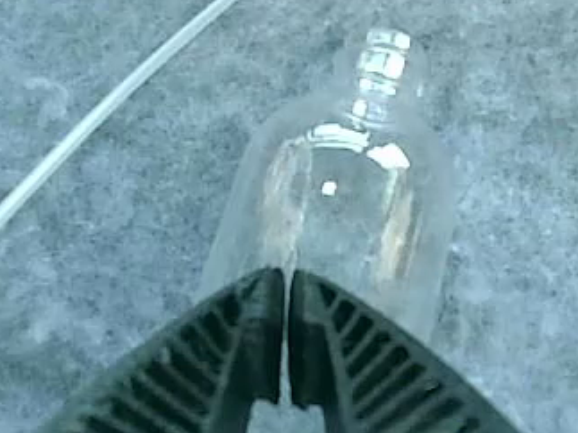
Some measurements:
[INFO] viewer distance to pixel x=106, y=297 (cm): 16.9
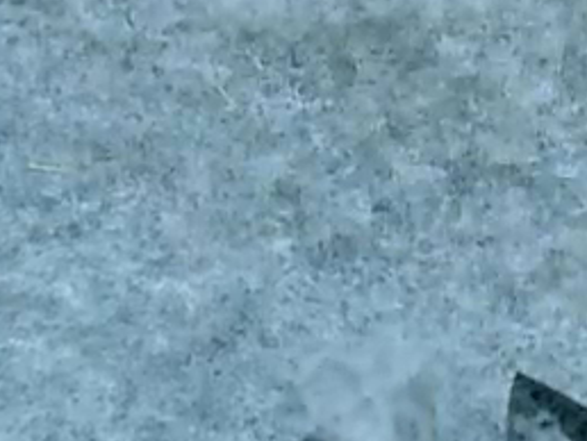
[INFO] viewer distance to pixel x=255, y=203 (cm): 14.0
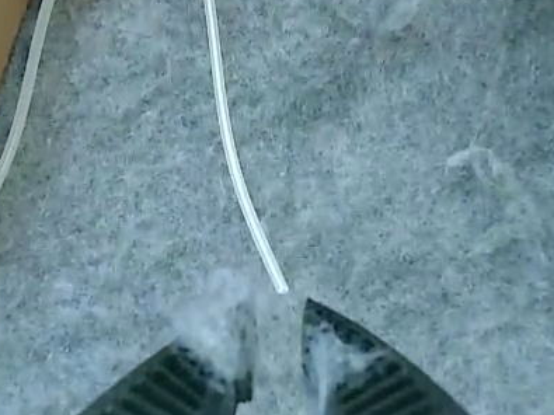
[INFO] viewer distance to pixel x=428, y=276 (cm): 16.7
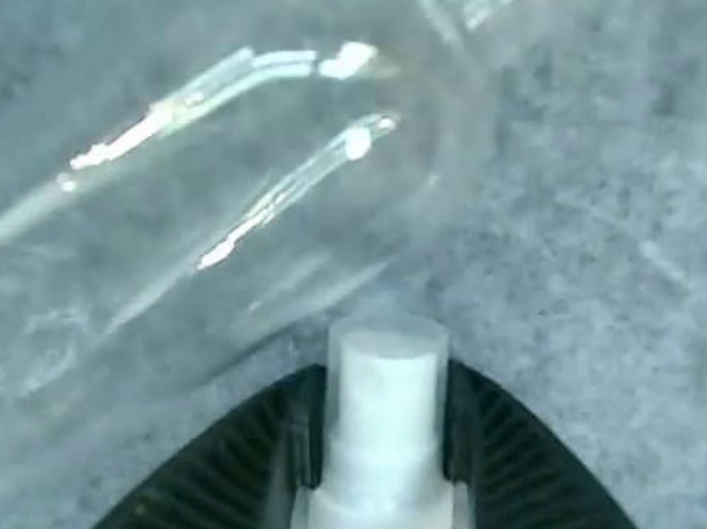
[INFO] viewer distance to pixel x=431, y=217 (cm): 11.3
